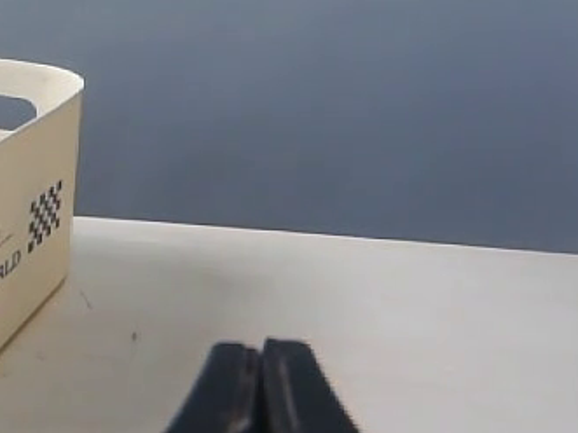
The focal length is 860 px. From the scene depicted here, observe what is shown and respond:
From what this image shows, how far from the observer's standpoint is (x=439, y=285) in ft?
2.10

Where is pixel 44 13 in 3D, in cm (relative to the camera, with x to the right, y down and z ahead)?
(-27.6, -22.9, 95.6)

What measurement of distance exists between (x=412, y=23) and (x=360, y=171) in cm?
18.4

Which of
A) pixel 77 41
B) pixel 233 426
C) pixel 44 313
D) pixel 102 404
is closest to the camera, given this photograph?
pixel 233 426

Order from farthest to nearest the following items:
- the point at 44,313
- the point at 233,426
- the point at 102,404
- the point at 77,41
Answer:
the point at 77,41 > the point at 44,313 > the point at 102,404 > the point at 233,426

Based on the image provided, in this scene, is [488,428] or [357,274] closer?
[488,428]

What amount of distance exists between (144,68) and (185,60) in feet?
0.17

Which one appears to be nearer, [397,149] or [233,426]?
[233,426]

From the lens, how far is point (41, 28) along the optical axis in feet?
3.16

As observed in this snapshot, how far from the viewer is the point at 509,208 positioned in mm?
1028

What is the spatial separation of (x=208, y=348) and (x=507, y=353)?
19.1 centimetres

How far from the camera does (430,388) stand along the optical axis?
0.52 m

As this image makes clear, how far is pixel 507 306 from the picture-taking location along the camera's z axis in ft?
2.02

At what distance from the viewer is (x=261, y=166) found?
1.02m

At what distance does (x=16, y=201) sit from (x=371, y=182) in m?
0.59

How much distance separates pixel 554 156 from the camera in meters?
1.00

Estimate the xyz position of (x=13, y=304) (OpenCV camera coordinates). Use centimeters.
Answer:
(-16.7, 5.3, 52.0)

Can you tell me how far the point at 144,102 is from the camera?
994mm

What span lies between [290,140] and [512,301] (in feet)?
1.44

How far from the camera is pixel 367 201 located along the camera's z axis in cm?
103.2

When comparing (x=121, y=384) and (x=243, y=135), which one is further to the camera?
(x=243, y=135)

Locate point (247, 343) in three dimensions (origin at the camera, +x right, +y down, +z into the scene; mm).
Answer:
(-27, 80, 551)

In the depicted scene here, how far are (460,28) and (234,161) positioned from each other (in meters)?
0.30
